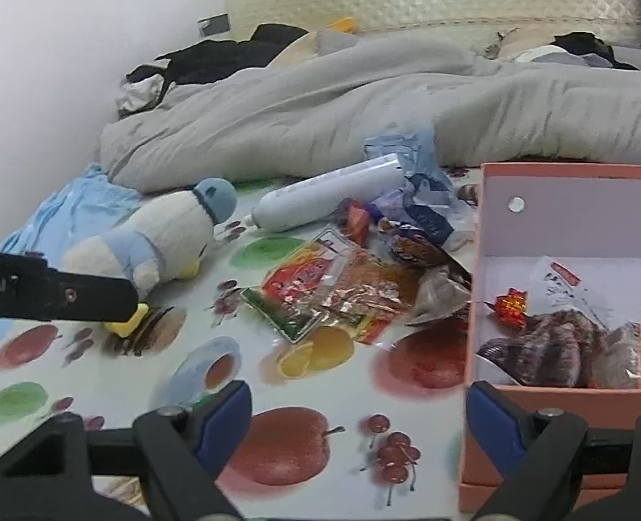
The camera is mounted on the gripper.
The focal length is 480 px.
camera to the surface at x=65, y=110 distance pls
No need to be exact.
Roughly 164 centimetres from the viewpoint.
Are the camera and the surface at x=602, y=197 separated by more than 20 centimetres? Write 1 for yes and 0 for no.
1
Please compute the straight-line distance between the surface at x=602, y=197 and the surface at x=53, y=33. No need to be exact.
They're about 193 centimetres apart.
Less than 400 centimetres from the camera: is that where the surface at x=280, y=19 is? Write 1 for yes and 0 for no.
1
So how far away from us is the surface at x=525, y=310 in this picture? No need to be exact.
Close to 39 centimetres.
